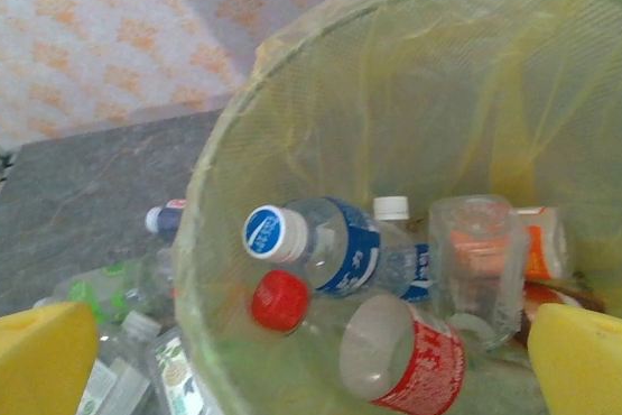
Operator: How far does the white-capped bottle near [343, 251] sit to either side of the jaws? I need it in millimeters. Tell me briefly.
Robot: It comes to 18 mm right.
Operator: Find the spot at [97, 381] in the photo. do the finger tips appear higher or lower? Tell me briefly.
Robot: In the photo, the finger tips appear higher than the spot at [97, 381].
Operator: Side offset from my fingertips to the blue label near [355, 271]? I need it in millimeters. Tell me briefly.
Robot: Looks like 27 mm right.
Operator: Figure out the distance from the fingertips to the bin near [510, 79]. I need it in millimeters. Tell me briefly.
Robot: Around 243 mm to the bin near [510, 79].
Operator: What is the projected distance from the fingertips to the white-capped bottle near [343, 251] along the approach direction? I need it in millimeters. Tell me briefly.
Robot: Approx. 142 mm.
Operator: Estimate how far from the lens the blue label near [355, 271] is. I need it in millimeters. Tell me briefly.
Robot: It's 276 mm away.
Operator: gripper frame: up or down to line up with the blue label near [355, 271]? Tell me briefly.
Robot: Move down.
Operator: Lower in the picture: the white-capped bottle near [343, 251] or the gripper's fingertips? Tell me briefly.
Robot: The gripper's fingertips are lower in the picture.
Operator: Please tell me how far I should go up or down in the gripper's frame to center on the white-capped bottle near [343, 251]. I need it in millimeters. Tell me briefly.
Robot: The gripper should go 91 mm down.
